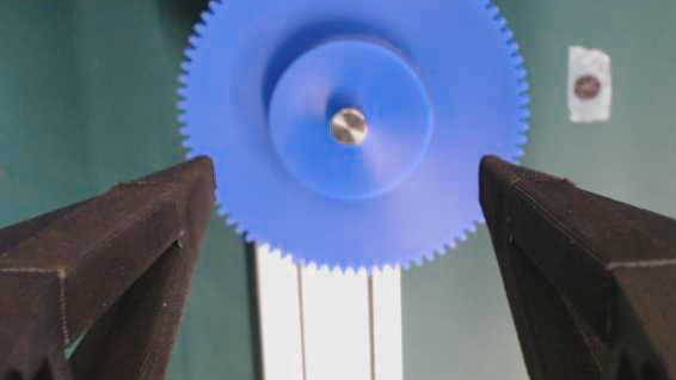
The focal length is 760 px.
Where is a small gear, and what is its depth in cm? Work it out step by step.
Pixel: (354, 74)
Edge pixels: (179, 102), (527, 102)
Apparent size = 527 − 179 = 348 px
Physical size ≈ 12.5 cm
Distance = focal length × physical size ÷ apparent size = 760 × 12.5 ÷ 348 = 27.3 cm
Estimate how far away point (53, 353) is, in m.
0.09
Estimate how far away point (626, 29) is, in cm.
33.1
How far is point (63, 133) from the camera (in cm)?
34.9
